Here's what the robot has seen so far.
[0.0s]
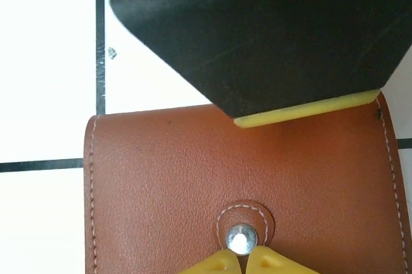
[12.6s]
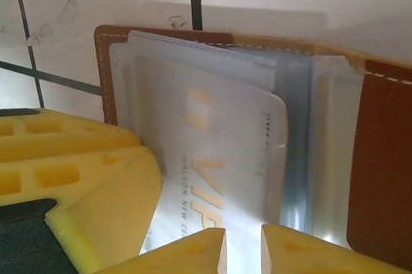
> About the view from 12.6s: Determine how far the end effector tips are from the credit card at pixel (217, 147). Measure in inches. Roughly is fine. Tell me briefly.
1 inch, roughly.
